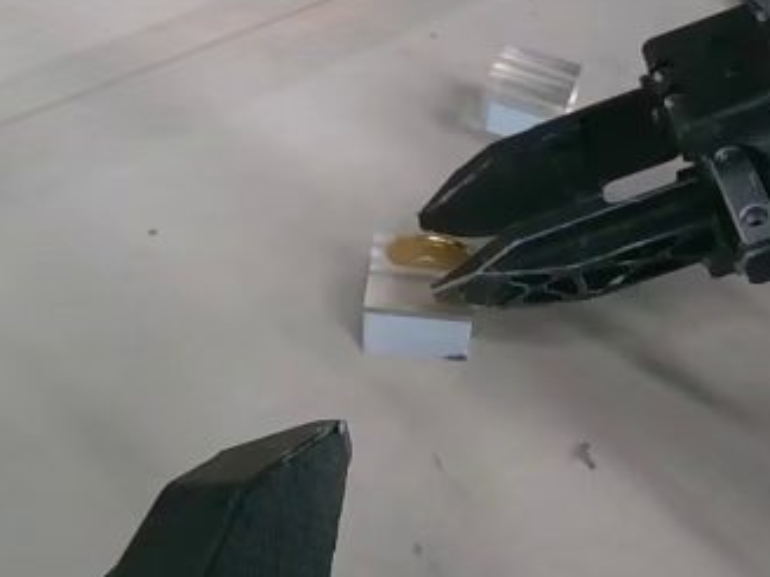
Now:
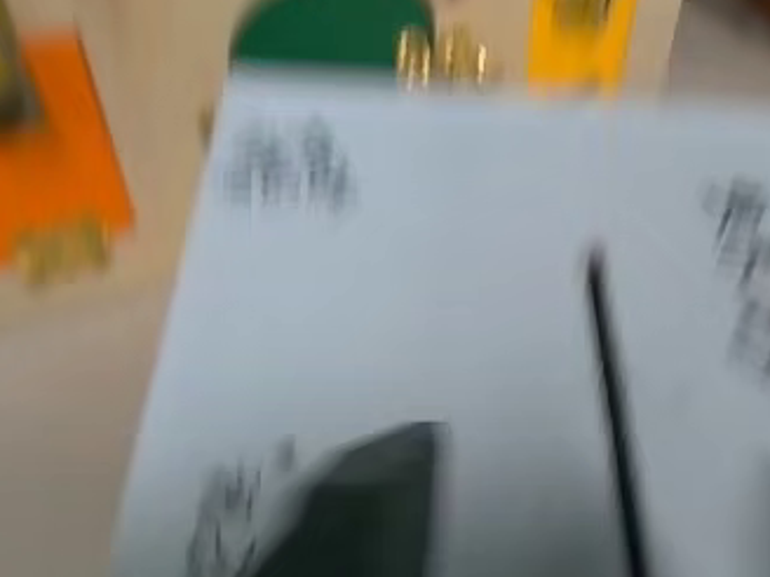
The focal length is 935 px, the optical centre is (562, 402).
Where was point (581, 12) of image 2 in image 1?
out of view
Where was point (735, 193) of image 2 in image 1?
out of view
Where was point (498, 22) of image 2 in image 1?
out of view
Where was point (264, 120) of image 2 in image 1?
out of view
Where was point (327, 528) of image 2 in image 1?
on the gripper
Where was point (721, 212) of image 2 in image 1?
out of view
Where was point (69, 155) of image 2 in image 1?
out of view
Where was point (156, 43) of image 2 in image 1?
out of view
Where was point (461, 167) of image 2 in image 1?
out of view
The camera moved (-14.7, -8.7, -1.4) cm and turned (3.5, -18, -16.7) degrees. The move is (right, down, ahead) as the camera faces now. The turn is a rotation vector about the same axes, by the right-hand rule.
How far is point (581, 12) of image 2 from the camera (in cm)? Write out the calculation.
In image 1: out of view, so can't triangulate
Depth by eye ≈ 33.7 cm
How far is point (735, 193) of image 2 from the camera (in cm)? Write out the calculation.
In image 1: out of view, so can't triangulate
Depth by eye ≈ 15.5 cm
